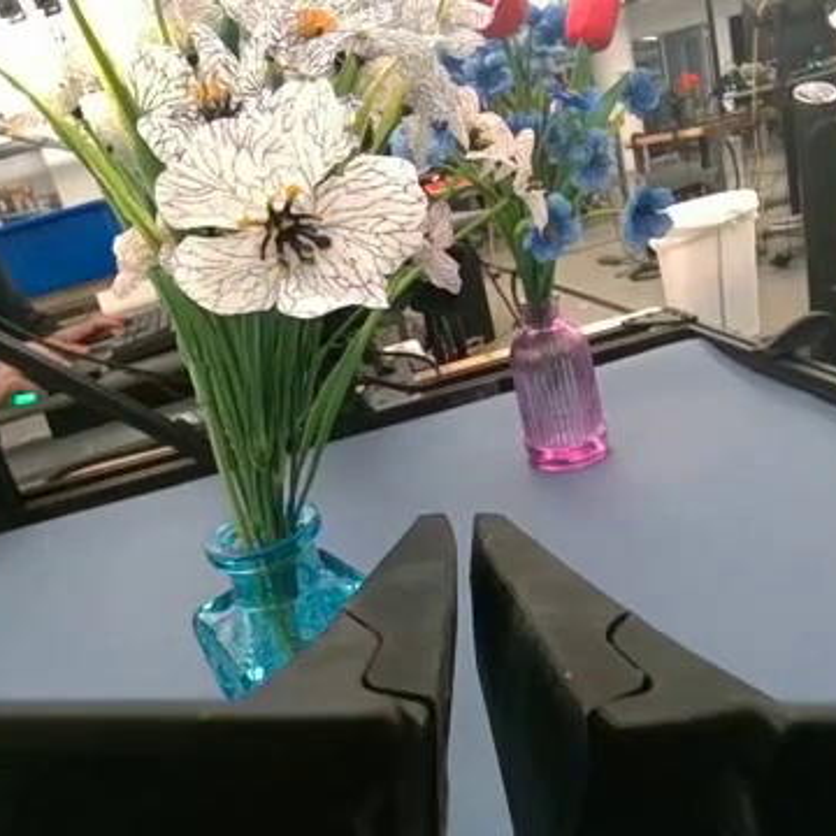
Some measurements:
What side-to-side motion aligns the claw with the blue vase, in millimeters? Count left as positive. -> 56
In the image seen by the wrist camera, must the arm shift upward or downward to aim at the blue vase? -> down
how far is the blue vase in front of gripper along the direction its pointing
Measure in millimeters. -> 144
